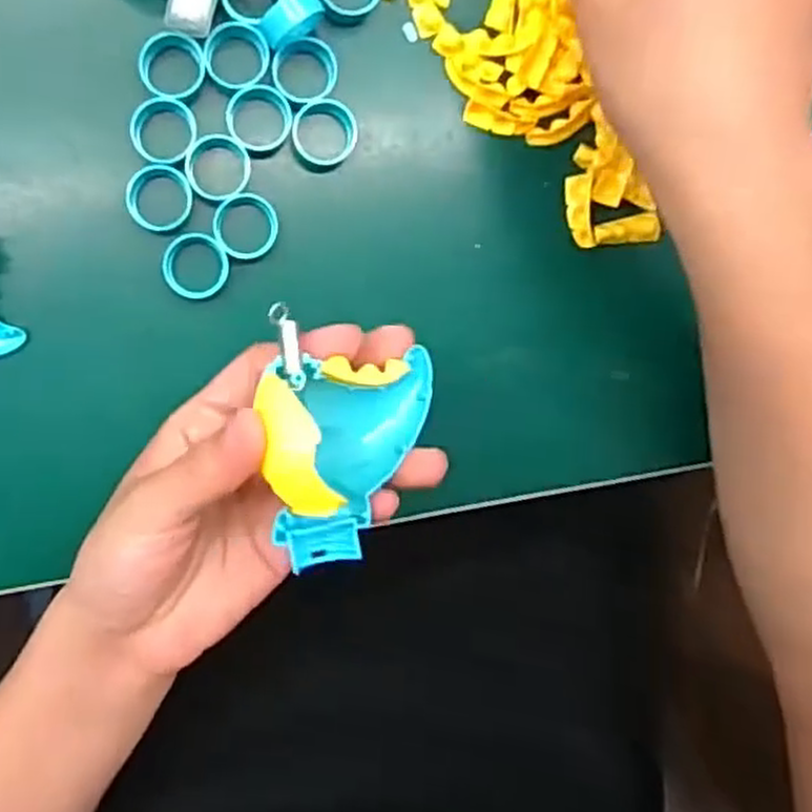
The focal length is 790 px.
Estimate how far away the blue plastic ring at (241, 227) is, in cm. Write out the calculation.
Edge pixels: (245, 192), (245, 262)
True size: about 2.8 cm
Size in pixels = 262 - 192 = 70 px
Depth = focal length * true size / size in pixels = 790 * 2.8 / 70 = 31.6 cm
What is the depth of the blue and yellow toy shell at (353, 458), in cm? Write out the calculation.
Edge pixels: (336, 356), (336, 562)
True size: about 6.6 cm
Size in pixels = 562 - 356 = 206 px
Depth = focal length * true size / size in pixels = 790 * 6.6 / 206 = 25.3 cm
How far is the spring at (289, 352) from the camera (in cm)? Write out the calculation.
Edge pixels: (279, 302), (297, 390)
True size: about 2.9 cm
Size in pixels = sqrt((297 - 279)^2 + (390 - 302)^2) = 90 px
Depth = focal length * true size / size in pixels = 790 * 2.9 / 90 = 25.5 cm
